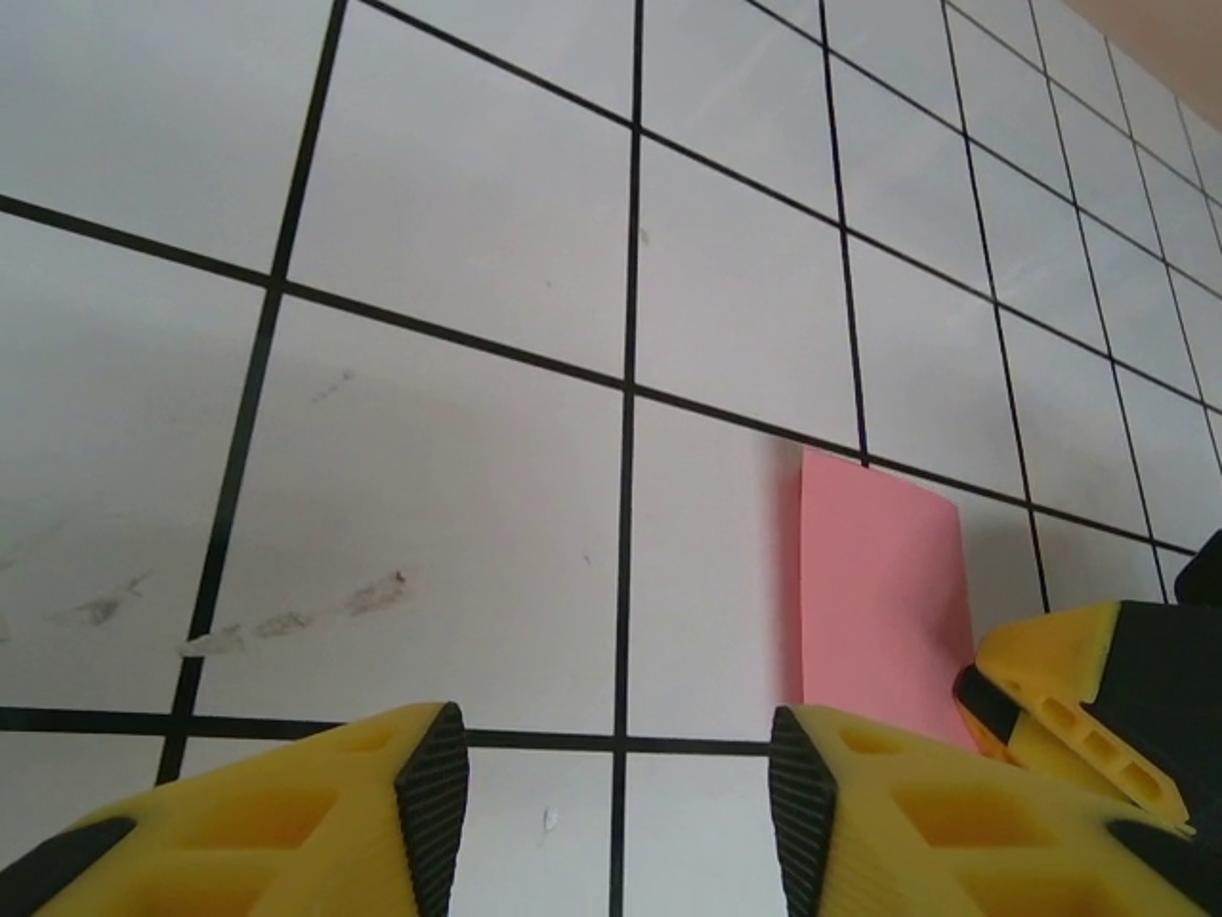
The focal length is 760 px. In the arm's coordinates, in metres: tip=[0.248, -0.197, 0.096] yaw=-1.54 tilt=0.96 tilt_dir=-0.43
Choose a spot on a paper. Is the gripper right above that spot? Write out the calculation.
Paper: at (867, 593)
Going straight down, the gripper lands at: (399, 742)
Offset right in the picture ≈ 0.151 m
Offset up in the picture ≈ 0.047 m
Picture right, in the arm's axes = (cos(yaw), sin(yaw)) = (cos(-1.54), sin(-1.54)) = (0.031, -1.000)
Picture up, in the arm's axes = (-sin(yaw), cos(yaw)) = (1.000, 0.031)
Move = offset right · picture right + offset up · picture up = 0.151 · (0.031, -1.000) + 0.047 · (1.000, 0.031) = (0.052, -0.150) m
Goal = tip + move = (0.248, -0.197) + (0.052, -0.150) = (0.300, -0.347) m
Length of the move = √(0.052² + (-0.150)²) = 0.159 m
Lined up (within 0.02 m)? 0.159 ≥ 0.02, so no
